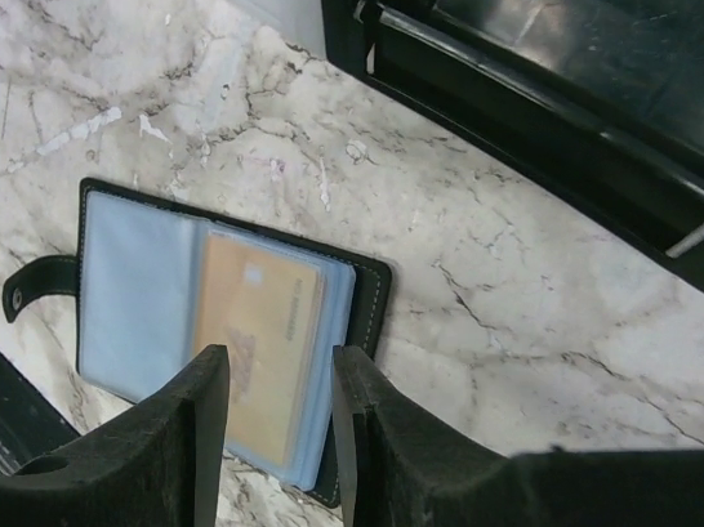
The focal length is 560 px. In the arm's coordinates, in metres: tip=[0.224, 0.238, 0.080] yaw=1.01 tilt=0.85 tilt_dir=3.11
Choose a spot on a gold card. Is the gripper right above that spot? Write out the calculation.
Gold card: at (259, 294)
Where the gripper would land: (367, 312)
Gap right in the image ≈ -0.045 m
Gap up in the image ≈ 0.004 m
Image right, in the arm's axes = (cos(yaw), sin(yaw)) = (cos(1.01), sin(1.01)) = (0.532, 0.847)
Image up, in the arm's axes = (-sin(yaw), cos(yaw)) = (-0.847, 0.532)
Move = gap right × image right + gap up × image up = -0.045 × (0.532, 0.847) + 0.004 × (-0.847, 0.532) = (-0.027, -0.036) m
New position = tip + move = (0.224, 0.238) + (-0.027, -0.036) = (0.197, 0.202) m
Length of the move = √((-0.027)² + (-0.036)²) = 0.045 m
Lined up (within 0.02 m)? 0.045 ≥ 0.02, so no
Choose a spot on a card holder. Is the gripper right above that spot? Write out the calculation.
Card holder: at (148, 236)
Where the gripper would land: (367, 312)
Gap right in the image ≈ -0.102 m
Gap up in the image ≈ 0.025 m
Image right, in the arm's axes = (cos(yaw), sin(yaw)) = (cos(1.01), sin(1.01)) = (0.532, 0.847)
Image up, in the arm's axes = (-sin(yaw), cos(yaw)) = (-0.847, 0.532)
Move = gap right × image right + gap up × image up = -0.102 × (0.532, 0.847) + 0.025 × (-0.847, 0.532) = (-0.075, -0.073) m
New position = tip + move = (0.224, 0.238) + (-0.075, -0.073) = (0.149, 0.165) m
Length of the move = √((-0.075)² + (-0.073)²) = 0.105 m
Lined up (within 0.02 m)? 0.105 ≥ 0.02, so no
